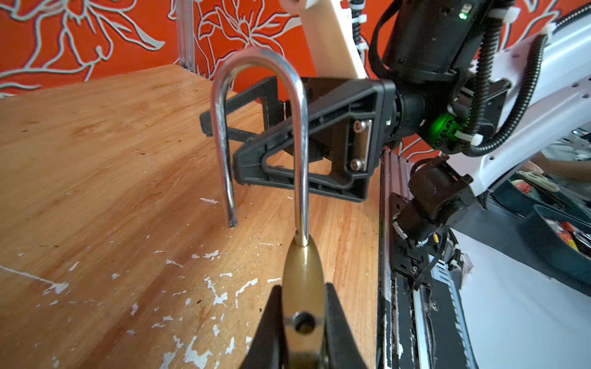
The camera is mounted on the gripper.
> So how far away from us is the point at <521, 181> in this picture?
I'd estimate 0.627 m.
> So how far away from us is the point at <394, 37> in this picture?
I'd estimate 0.177 m.
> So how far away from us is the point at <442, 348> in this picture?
I'd estimate 0.278 m.
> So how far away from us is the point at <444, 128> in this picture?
I'd estimate 0.199 m.
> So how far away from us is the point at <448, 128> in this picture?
I'd estimate 0.197 m.
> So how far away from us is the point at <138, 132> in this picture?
I'd estimate 0.400 m.
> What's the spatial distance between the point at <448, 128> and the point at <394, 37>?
Estimated: 0.093 m.
